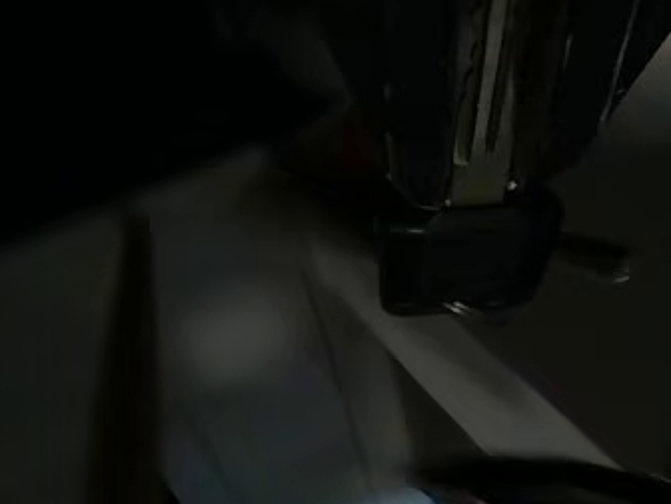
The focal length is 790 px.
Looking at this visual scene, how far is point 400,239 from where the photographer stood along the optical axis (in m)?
0.11

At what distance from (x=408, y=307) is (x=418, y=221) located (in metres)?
0.03

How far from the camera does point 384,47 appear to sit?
0.07 m

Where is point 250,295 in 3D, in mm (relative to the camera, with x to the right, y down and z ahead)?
(-108, 56, 1043)

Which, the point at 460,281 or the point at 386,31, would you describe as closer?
the point at 386,31

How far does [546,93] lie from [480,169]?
0.65 inches

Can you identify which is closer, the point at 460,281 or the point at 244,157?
the point at 460,281

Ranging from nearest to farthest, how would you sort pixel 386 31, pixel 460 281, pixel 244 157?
pixel 386 31, pixel 460 281, pixel 244 157

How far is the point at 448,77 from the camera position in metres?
0.08

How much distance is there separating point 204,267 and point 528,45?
940 mm

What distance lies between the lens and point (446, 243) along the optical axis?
11.1cm

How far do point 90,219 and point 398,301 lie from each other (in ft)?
2.77

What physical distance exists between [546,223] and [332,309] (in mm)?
1002

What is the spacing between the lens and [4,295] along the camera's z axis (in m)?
0.93

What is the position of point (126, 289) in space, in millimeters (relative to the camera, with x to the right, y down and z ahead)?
(-192, 35, 755)

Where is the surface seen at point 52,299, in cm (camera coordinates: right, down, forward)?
(-32.6, 5.5, 95.0)

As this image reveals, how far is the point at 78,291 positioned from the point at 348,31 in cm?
93.2

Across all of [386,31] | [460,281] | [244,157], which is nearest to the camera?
[386,31]

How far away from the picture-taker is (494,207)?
0.10 meters

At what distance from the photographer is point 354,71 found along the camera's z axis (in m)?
0.08

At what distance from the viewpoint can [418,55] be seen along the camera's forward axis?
0.248 feet

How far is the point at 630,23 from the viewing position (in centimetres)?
7.3
